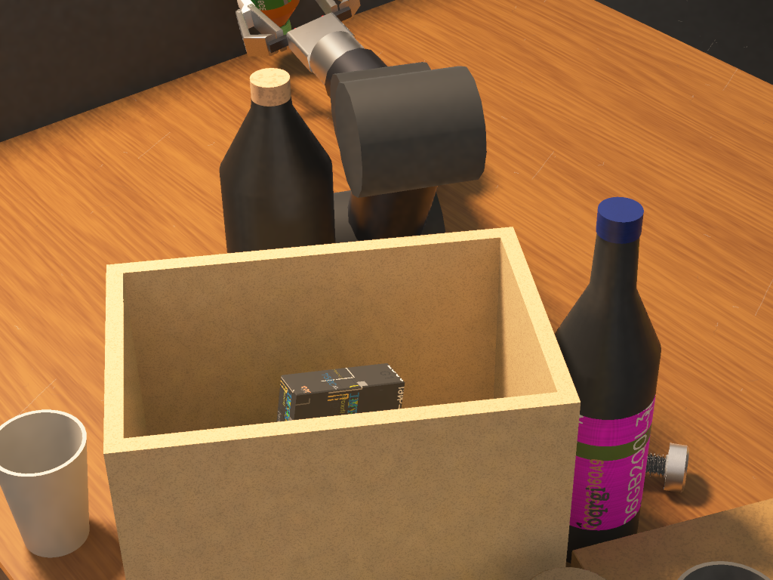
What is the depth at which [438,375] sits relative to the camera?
1.13m

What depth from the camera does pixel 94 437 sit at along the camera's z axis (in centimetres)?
121.7

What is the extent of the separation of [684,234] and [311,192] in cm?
50.1

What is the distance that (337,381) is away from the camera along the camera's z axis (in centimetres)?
101.3

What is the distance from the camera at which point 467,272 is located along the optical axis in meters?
1.08

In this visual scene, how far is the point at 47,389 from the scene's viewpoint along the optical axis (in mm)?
1268

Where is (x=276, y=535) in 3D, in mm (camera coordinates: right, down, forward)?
(-72, 161, 946)

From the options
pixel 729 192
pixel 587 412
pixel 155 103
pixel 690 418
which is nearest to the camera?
pixel 587 412

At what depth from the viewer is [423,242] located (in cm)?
105.9

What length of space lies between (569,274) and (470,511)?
0.48 metres

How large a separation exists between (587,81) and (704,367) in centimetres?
52.9

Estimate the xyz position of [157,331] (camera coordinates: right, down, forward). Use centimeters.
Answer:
(-17.0, 3.1, 106.8)

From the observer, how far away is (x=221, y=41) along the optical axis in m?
1.74

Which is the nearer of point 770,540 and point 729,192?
point 770,540

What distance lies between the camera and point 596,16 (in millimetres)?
1839

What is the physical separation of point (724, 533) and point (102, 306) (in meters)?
0.62

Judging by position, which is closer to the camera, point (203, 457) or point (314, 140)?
point (203, 457)
